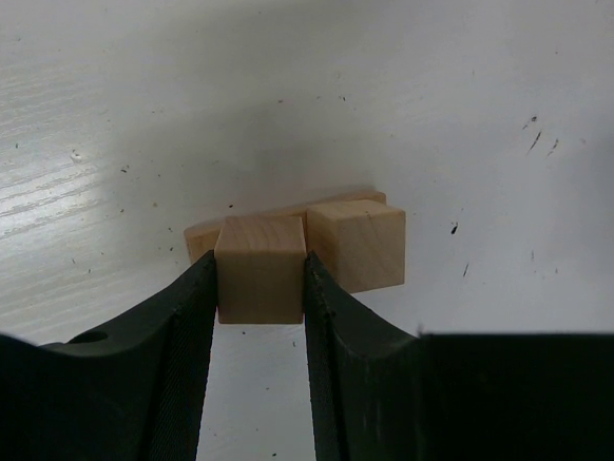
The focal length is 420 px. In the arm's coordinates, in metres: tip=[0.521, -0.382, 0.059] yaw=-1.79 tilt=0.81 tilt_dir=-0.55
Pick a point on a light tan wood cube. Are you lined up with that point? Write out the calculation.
Light tan wood cube: at (261, 267)
Spot straight below the gripper: (259, 257)
Offset right in the image ≈ -0.004 m
Offset up in the image ≈ 0.000 m
Image right, in the arm's axes = (cos(yaw), sin(yaw)) = (cos(-1.79), sin(-1.79)) = (-0.217, -0.976)
Image up, in the arm's axes = (-sin(yaw), cos(yaw)) = (0.976, -0.217)
Move = offset right × image right + offset up × image up = -0.004 × (-0.217, -0.976) + 0.000 × (0.976, -0.217) = (0.001, 0.004) m
Target = tip + move = (0.521, -0.382) + (0.001, 0.004) = (0.522, -0.378) m
Distance to move = √(0.001² + 0.004²) = 0.004 m
Lined up (within 0.02 m)? 0.004 < 0.02, so yes
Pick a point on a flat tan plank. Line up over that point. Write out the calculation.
Flat tan plank: at (204, 237)
Spot straight below the gripper: (259, 257)
Offset right in the image ≈ -0.016 m
Offset up in the image ≈ 0.004 m
Image right, in the arm's axes = (cos(yaw), sin(yaw)) = (cos(-1.79), sin(-1.79)) = (-0.217, -0.976)
Image up, in the arm's axes = (-sin(yaw), cos(yaw)) = (0.976, -0.217)
Move = offset right × image right + offset up × image up = -0.016 × (-0.217, -0.976) + 0.004 × (0.976, -0.217) = (0.007, 0.015) m
Target = tip + move = (0.521, -0.382) + (0.007, 0.015) = (0.528, -0.367) m
Distance to move = √(0.007² + 0.015²) = 0.017 m
Lined up to begin with (within 0.02 m)? 0.017 < 0.02, so yes
